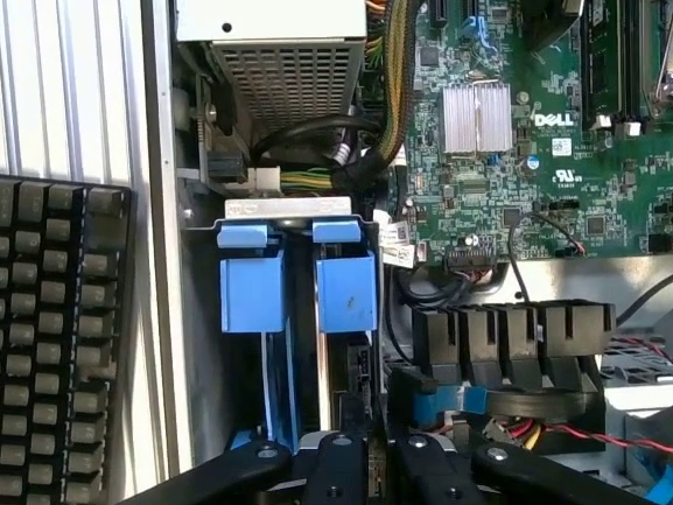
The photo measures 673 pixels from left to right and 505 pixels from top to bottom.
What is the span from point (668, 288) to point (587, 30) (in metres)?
0.184

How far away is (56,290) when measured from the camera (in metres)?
0.279

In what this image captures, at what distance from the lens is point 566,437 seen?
225 mm

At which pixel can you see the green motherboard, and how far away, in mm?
[570, 155], 309 mm

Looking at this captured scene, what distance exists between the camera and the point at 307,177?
0.228 m

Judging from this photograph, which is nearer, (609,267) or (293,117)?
(293,117)

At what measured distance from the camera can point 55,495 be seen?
283 mm

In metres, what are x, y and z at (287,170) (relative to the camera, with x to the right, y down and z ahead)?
(-0.024, -0.040, 0.225)

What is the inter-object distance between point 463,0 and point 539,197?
0.139 metres

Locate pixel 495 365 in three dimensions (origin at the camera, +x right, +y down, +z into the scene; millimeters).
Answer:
(80, 57, 231)

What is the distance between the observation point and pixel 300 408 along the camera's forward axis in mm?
208

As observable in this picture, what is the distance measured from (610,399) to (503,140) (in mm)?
164

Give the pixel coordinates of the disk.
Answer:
[372, 476]

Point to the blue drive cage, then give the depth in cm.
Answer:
(296, 290), 19.5 cm

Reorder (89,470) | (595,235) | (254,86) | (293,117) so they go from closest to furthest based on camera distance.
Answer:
(254,86) < (293,117) < (89,470) < (595,235)

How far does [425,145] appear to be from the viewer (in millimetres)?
304

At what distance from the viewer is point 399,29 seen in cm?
22.0

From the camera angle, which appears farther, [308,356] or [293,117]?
[293,117]

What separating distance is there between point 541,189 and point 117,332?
29.7 cm

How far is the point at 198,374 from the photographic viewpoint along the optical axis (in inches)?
6.41
